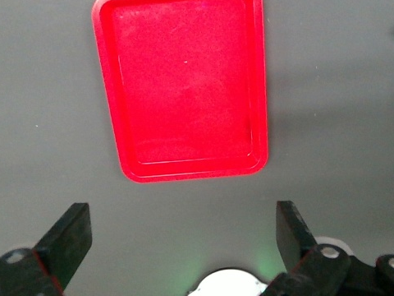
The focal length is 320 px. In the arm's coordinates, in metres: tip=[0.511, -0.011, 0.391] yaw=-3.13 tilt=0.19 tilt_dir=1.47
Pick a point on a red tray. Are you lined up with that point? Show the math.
Red tray: pixel (180, 79)
Where the gripper would land: (202, 75)
Offset right in the image ≈ -0.038 m
Offset up in the image ≈ -0.008 m
Image right, in the arm's axes = (cos(yaw), sin(yaw)) = (cos(-3.13), sin(-3.13)) = (-1.000, -0.012)
Image up, in the arm's axes = (-sin(yaw), cos(yaw)) = (0.012, -1.000)
Move = offset right × image right + offset up × image up = -0.038 × (-1.000, -0.012) + (-0.008) × (0.012, -1.000) = (0.038, 0.008) m
Target = tip + move = (0.511, -0.011) + (0.038, 0.008) = (0.549, -0.003) m
Length of the move = √(0.038² + 0.008²) = 0.039 m
Lined up (within 0.02 m)? 0.039 ≥ 0.02, so no
